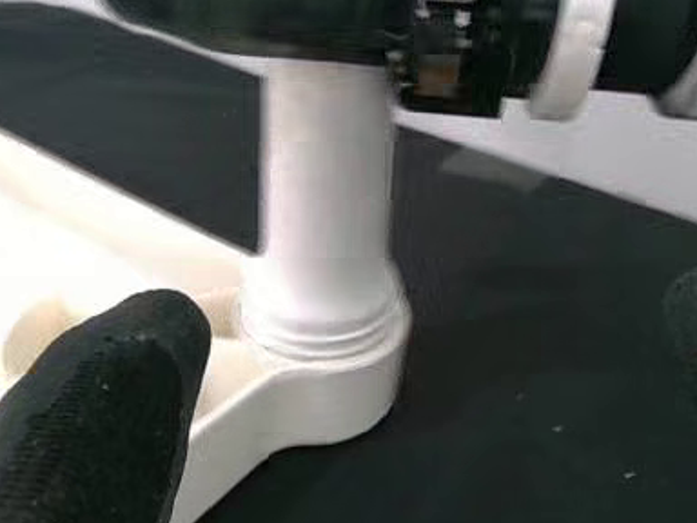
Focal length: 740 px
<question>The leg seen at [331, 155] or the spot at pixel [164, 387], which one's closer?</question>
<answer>The nearer one is the spot at pixel [164, 387].</answer>
